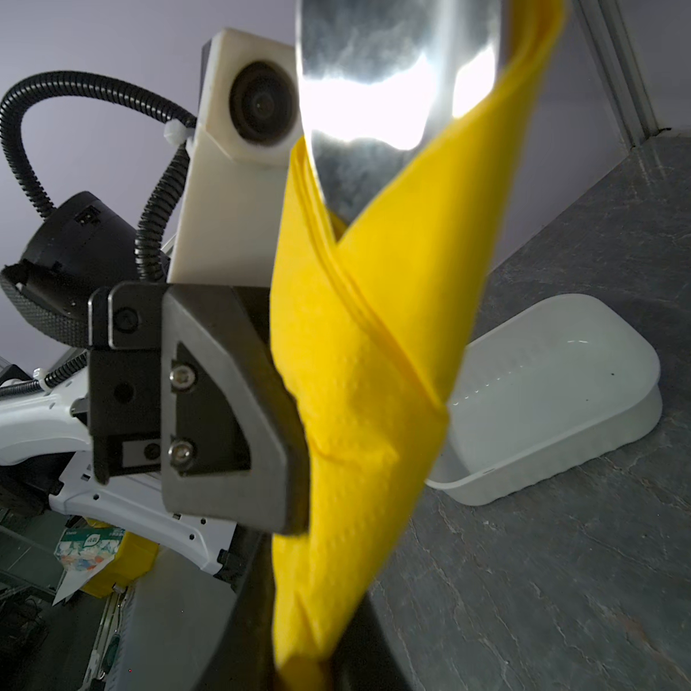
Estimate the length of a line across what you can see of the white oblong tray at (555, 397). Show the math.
Real size ≈ 16.6 cm
Edges: (501, 324), (563, 470)
Size in pixels = √((563 − 501)² + (470 − 324)²) = 159 px
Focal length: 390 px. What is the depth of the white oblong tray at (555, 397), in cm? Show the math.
Depth = focal length × real size ÷ size in pixels = 390 × 16.6 ÷ 159 = 40.7 cm
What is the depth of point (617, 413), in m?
0.328
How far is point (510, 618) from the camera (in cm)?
34.5
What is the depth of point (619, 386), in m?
0.400
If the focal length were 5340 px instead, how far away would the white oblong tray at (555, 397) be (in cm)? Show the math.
Depth = focal length × real size ÷ size in pixels = 5340 × 16.6 ÷ 159 = 557.5 cm
